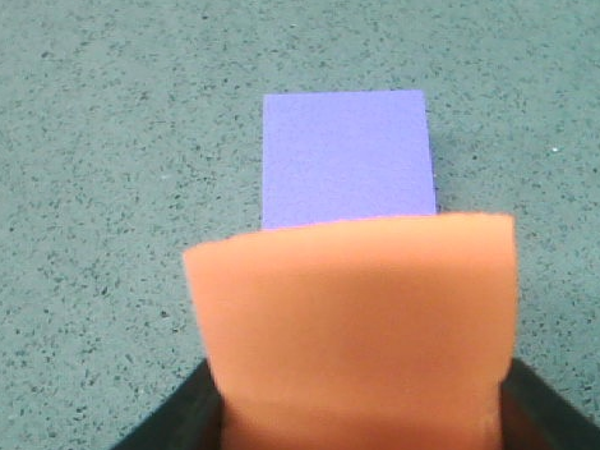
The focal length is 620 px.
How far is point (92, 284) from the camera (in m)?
0.27
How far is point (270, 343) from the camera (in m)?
0.10
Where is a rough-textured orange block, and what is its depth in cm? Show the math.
Location: (358, 338)
Edge pixels: (225, 402), (497, 402)
Size in the image = 497 - 225 = 272 px
True size ≈ 4.5 cm
Depth = focal length * true size / size in the image = 620 * 4.5 / 272 = 10.3 cm
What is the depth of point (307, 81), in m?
0.31
